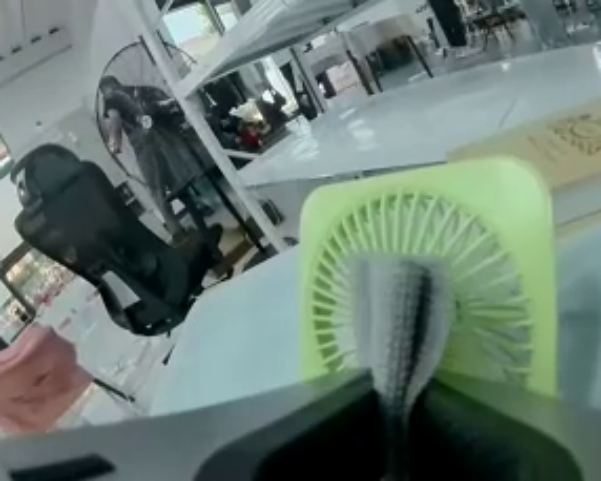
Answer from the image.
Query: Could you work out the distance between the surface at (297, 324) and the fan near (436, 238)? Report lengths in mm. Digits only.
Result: 213
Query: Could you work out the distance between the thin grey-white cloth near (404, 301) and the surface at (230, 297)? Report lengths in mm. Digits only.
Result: 367
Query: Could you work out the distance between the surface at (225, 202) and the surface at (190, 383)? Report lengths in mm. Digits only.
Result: 1630
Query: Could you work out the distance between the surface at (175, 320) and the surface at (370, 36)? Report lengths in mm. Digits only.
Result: 2330
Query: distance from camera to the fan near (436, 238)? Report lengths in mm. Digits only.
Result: 116
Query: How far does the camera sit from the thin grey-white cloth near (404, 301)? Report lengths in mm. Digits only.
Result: 81
